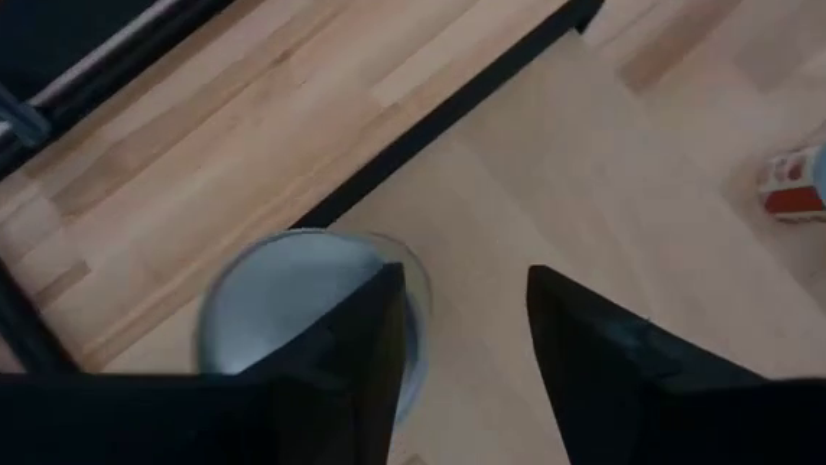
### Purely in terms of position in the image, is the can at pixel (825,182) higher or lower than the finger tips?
In the image, the can at pixel (825,182) appears higher than the finger tips.

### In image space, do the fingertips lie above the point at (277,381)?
Yes.

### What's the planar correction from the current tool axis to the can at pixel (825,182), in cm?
Shift 26.3 cm right and 3.7 cm down.

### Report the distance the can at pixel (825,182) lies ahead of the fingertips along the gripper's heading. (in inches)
8.4 in.

